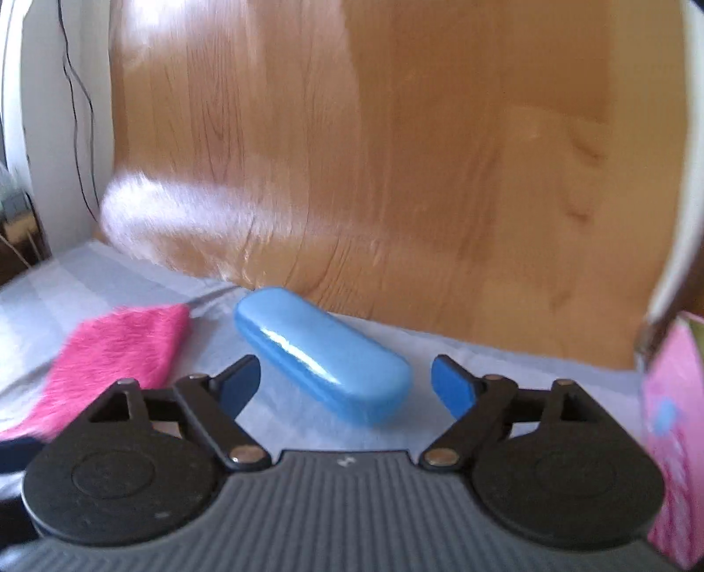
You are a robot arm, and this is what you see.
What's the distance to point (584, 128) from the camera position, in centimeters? Roughly 15.5 centimeters.
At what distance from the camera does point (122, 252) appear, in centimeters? Roughly 42.9 centimeters.
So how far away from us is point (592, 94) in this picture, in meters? Roughly 0.140 meters.
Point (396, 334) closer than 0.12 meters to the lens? No.
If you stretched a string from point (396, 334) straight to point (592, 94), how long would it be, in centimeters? Roughly 24.0 centimeters.
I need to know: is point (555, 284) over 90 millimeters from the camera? Yes.
